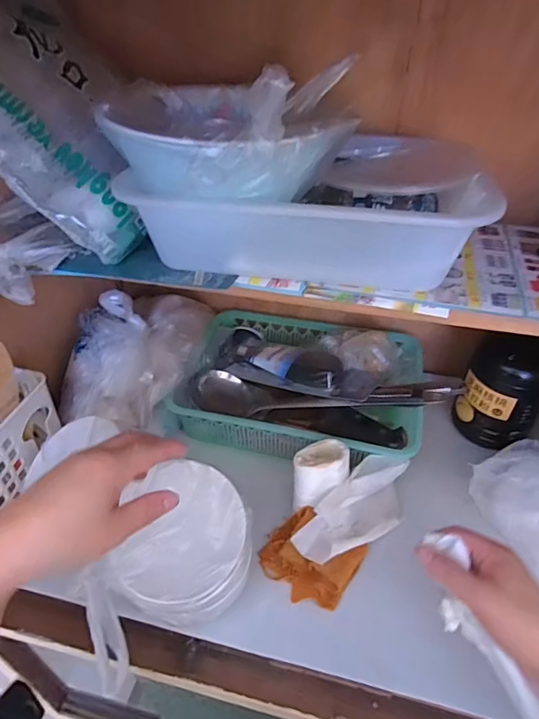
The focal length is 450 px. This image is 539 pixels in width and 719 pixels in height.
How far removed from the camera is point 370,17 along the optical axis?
1.554 feet

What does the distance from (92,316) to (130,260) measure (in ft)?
0.660

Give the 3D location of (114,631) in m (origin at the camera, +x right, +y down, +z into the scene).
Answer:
(-0.142, 0.250, 0.414)

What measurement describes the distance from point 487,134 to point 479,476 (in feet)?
1.292

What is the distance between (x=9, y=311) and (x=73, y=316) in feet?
0.383

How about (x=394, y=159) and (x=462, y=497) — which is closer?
(x=394, y=159)

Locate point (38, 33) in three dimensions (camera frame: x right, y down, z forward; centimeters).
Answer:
(-20.5, -29.0, 40.1)

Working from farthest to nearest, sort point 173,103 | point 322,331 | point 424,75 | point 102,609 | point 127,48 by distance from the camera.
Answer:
point 322,331 → point 127,48 → point 424,75 → point 173,103 → point 102,609

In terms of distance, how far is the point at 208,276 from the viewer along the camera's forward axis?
0.432m

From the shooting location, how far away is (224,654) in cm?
45.2

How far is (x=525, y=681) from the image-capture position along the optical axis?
330 millimetres

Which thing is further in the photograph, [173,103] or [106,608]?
[173,103]

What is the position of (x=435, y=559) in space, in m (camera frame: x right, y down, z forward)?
(0.135, 0.163, 0.367)

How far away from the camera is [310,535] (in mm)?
478

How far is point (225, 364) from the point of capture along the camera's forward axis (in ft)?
2.292

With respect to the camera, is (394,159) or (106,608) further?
(394,159)

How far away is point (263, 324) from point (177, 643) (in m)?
0.455

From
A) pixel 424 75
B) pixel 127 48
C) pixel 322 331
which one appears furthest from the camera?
pixel 322 331

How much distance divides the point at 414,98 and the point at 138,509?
0.521 m

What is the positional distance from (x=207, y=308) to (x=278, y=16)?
402 millimetres

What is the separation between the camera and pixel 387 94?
1.700 feet

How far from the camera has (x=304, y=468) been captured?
484mm

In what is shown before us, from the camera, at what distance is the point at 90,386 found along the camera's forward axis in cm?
58.6
